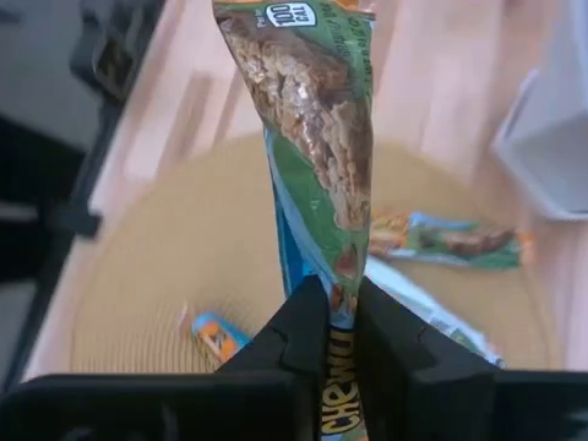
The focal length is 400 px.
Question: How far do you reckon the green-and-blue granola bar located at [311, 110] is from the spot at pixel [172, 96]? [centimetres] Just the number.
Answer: 31.4

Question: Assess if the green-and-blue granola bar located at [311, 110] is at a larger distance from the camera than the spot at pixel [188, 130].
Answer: No

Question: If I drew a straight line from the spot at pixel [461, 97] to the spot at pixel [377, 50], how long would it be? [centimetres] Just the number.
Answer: 8.3

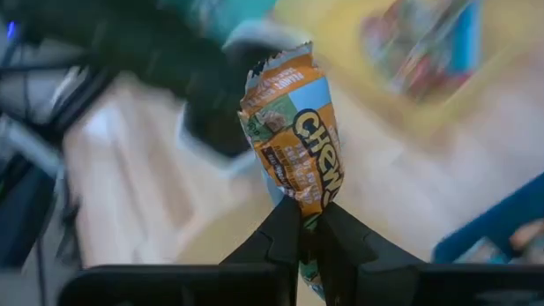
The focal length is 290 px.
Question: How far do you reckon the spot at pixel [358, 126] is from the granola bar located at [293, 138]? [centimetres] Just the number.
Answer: 26.9

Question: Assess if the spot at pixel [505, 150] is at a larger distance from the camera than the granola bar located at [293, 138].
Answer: Yes

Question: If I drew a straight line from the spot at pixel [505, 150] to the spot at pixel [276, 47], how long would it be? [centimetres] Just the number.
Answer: 23.0

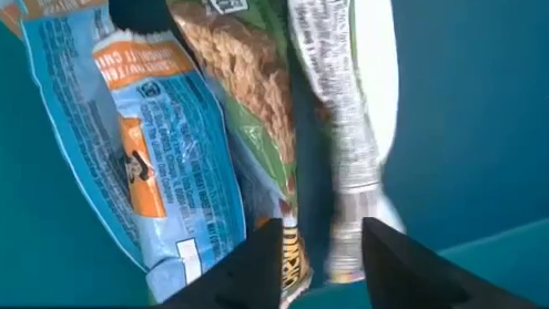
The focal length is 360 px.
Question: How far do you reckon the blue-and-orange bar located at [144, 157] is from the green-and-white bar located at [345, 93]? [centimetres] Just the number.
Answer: 6.2

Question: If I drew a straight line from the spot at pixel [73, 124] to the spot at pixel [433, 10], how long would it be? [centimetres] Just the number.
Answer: 12.4

